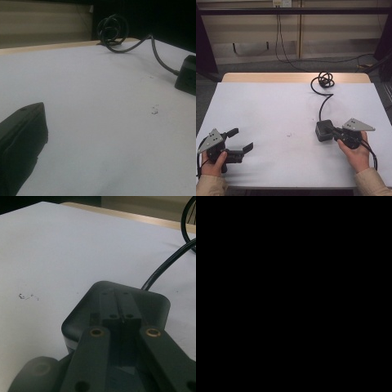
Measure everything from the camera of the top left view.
Input: What is the depth value of the surface at (106, 150)?
a: 13.2 cm
b: 27.8 cm
c: 19.1 cm
d: 40.4 cm
Output: c
Input: For this image, is the surface at (129, 144) less than 10 cm away from the camera?
a: No
b: Yes
Output: a
Input: Report the point-to-point distance between the surface at (106, 150) and the surface at (77, 32).
a: 558.2 cm
b: 160.0 cm
c: 85.7 cm
d: 298.8 cm
Output: b
Input: Tell me the distance from the viewpoint to the surface at (103, 27).
a: 182.6 cm
b: 77.3 cm
c: 118.8 cm
d: 50.3 cm
Output: d
Input: Please determine whether the surface at (81, 107) is closer to the camera than the surface at (141, 178).
a: No
b: Yes
Output: a
Input: If I drew a straight line from the surface at (103, 27) to the surface at (81, 107), how long would it be?
a: 33.1 cm
b: 60.7 cm
c: 111.3 cm
d: 204.1 cm
Output: a
